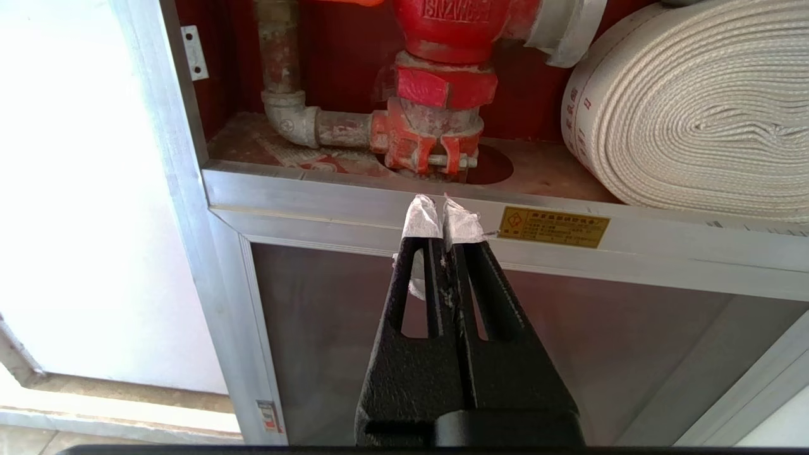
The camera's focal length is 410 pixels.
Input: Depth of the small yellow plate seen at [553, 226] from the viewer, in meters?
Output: Approximately 0.347 meters.
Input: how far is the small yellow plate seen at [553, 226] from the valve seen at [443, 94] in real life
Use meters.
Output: Just about 0.143 meters.
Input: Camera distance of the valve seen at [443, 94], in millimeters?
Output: Around 330 millimeters.
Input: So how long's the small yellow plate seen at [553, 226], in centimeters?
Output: Around 8.8 centimeters long.
